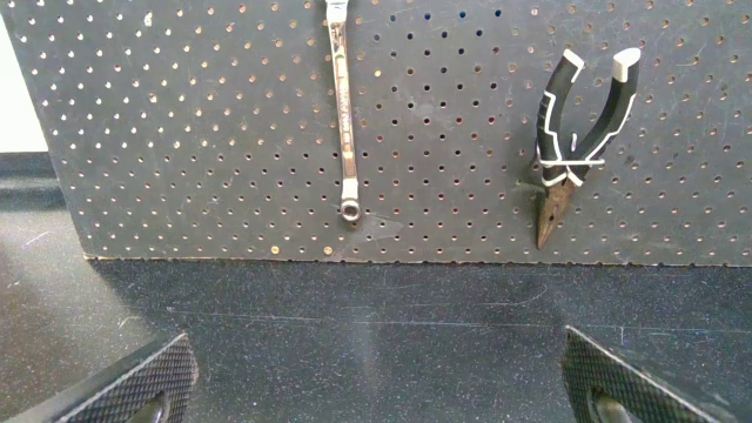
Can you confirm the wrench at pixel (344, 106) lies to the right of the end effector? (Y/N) N.
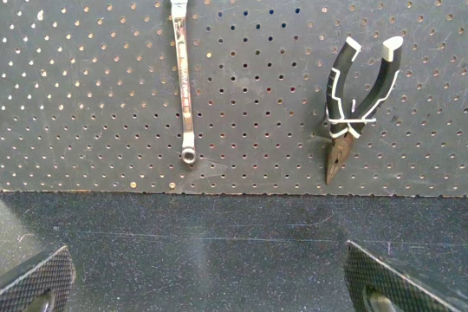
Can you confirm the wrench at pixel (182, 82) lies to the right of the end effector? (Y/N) N.
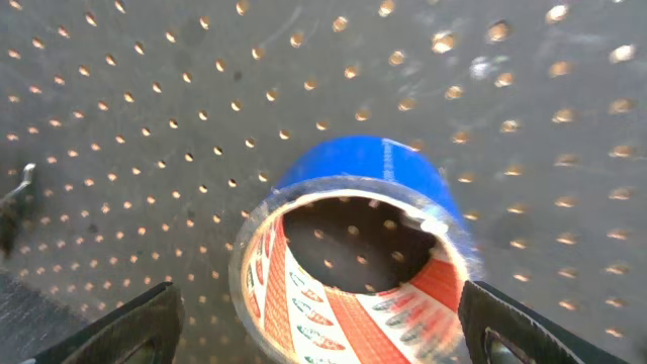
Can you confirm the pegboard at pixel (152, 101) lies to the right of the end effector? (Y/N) N.
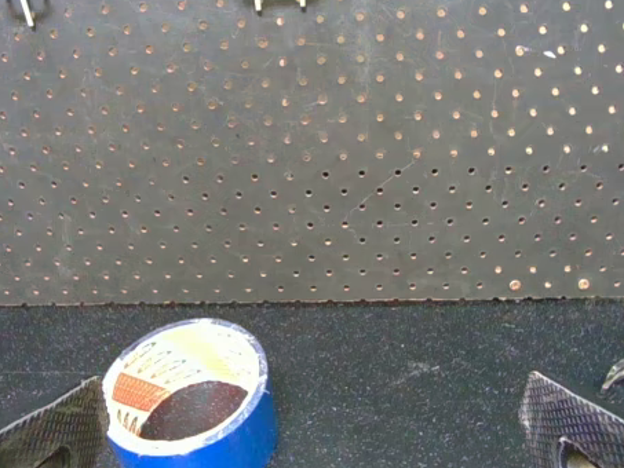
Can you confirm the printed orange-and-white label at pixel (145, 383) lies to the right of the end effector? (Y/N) N.
